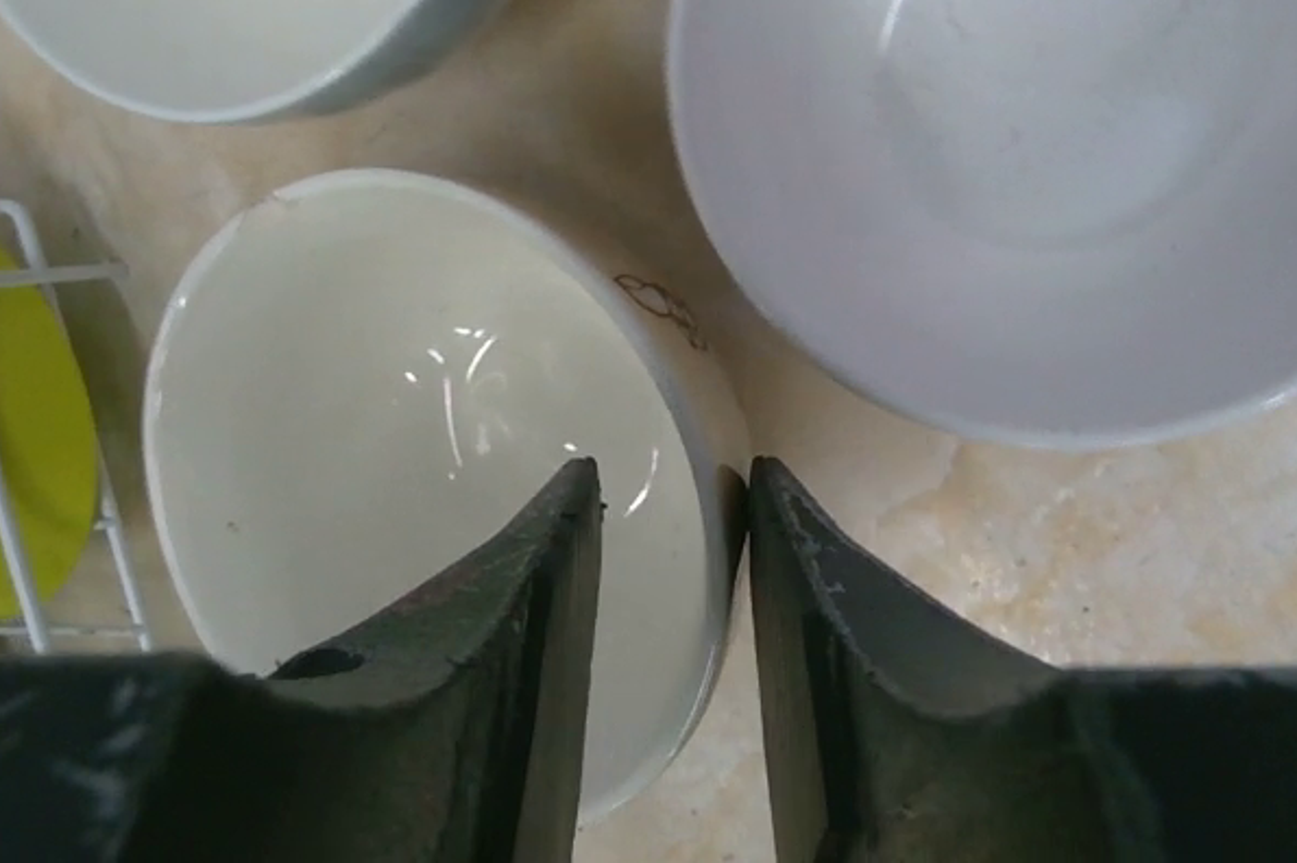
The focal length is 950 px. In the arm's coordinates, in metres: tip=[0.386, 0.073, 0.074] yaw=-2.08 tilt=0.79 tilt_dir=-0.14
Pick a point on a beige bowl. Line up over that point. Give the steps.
Beige bowl: pixel (410, 408)
Going straight down, the gripper lands at: (770, 407)
Gap right in the picture ≈ -0.074 m
Gap up in the picture ≈ -0.001 m
Picture right, in the arm's axes = (cos(yaw), sin(yaw)) = (cos(-2.08), sin(-2.08)) = (-0.487, -0.873)
Picture up, in the arm's axes = (-sin(yaw), cos(yaw)) = (0.873, -0.487)
Move = gap right × picture right + gap up × picture up = -0.074 × (-0.487, -0.873) + (-0.001) × (0.873, -0.487) = (0.035, 0.065) m
Target = tip + move = (0.386, 0.073) + (0.035, 0.065) = (0.421, 0.138) m
Length of the move = √(0.035² + 0.065²) = 0.074 m
Lined up before the move (within 0.02 m)? 0.074 ≥ 0.02, so no
